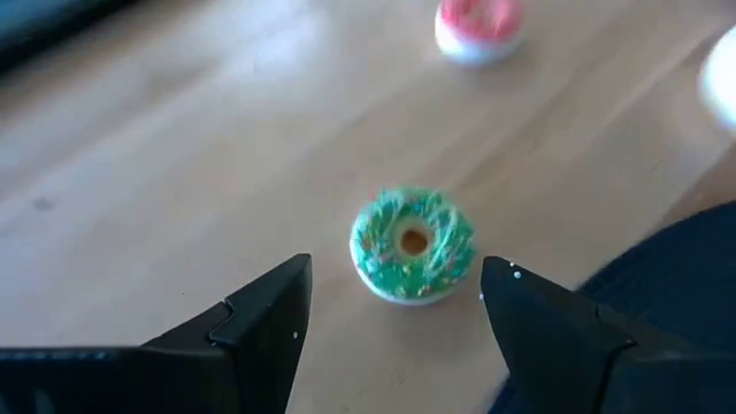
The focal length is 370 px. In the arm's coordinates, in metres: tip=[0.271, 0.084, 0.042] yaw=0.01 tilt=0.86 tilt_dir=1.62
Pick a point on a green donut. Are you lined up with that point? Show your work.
Green donut: at (411, 244)
Where the gripper would land if lowered straight down: (402, 307)
Gap right in the picture ≈ 0.004 m
Gap up in the picture ≈ 0.024 m
Picture right, in the arm's axes = (cos(yaw), sin(yaw)) = (cos(0.01), sin(0.01)) = (1.000, 0.010)
Picture up, in the arm's axes = (-sin(yaw), cos(yaw)) = (-0.010, 1.000)
Move = gap right × picture right + gap up × picture up = 0.004 × (1.000, 0.010) + 0.024 × (-0.010, 1.000) = (0.004, 0.024) m
New position = tip + move = (0.271, 0.084) + (0.004, 0.024) = (0.275, 0.108) m
Length of the move = √(0.004² + 0.024²) = 0.024 m
Lined up (within 0.02 m)? 0.024 ≥ 0.02, so no
